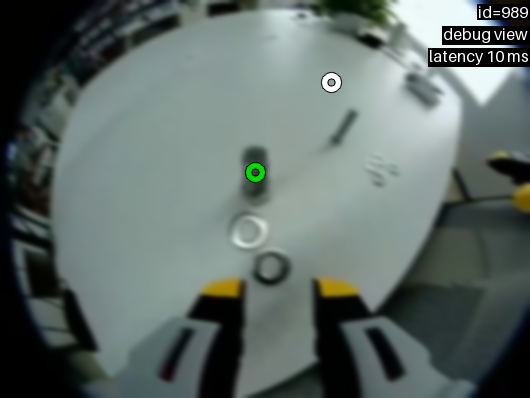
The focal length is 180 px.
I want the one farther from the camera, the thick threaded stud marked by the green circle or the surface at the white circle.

surface at the white circle

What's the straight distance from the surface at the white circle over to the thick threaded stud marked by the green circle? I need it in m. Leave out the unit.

0.278

